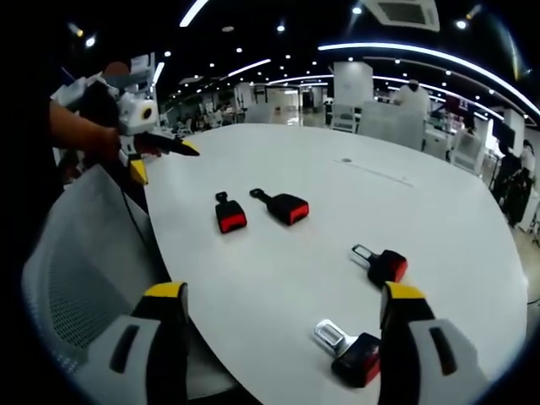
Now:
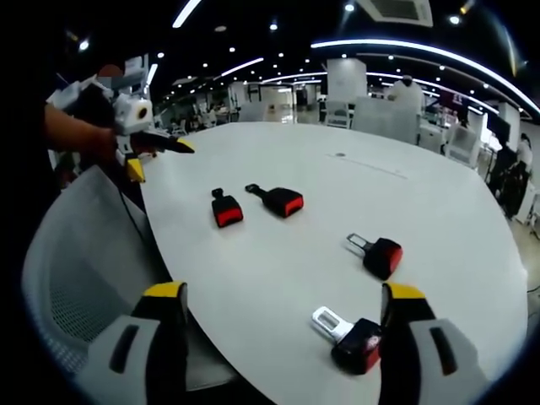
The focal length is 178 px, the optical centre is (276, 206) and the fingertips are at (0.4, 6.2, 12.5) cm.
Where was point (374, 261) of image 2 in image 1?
[378, 273]
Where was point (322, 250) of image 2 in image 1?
[327, 260]
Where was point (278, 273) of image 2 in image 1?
[281, 283]
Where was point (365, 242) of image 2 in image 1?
[371, 253]
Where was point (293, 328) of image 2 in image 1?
[294, 339]
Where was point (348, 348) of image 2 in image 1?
[349, 362]
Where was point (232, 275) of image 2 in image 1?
[234, 282]
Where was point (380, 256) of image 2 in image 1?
[386, 269]
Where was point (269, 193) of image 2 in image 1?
[274, 199]
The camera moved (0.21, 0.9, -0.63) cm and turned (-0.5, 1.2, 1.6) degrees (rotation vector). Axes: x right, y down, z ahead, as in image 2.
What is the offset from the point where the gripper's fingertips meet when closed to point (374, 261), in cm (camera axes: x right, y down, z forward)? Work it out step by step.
Same point in image 1: (378, 273)
Lens distortion: too large to triangulate
Depth ~ 19.4 cm
Right of the camera ~ 12.5 cm
Down from the camera ~ 6.9 cm
Offset = (right, down, depth) - fingertips = (12.5, 6.9, 19.4) - (0.4, 6.2, 12.5) = (12.1, 0.7, 6.9) cm
Between the fingers? no
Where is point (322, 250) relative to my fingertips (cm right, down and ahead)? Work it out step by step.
Same point in image 1: (327, 260)
Lens distortion: small
Corrected for the turn = (327, 260) rotated by (0.5, -1.2, -1.6) degrees = (324, 257)
Disparity in y = 257 - 250 = 7 px, too small to triangulate
Depth ~ 24.8 cm
Right of the camera ~ 6.8 cm
Down from the camera ~ 6.4 cm
Offset = (right, down, depth) - fingertips = (6.8, 6.4, 24.8) - (0.4, 6.2, 12.5) = (6.4, 0.2, 12.3) cm
Between the fingers? no
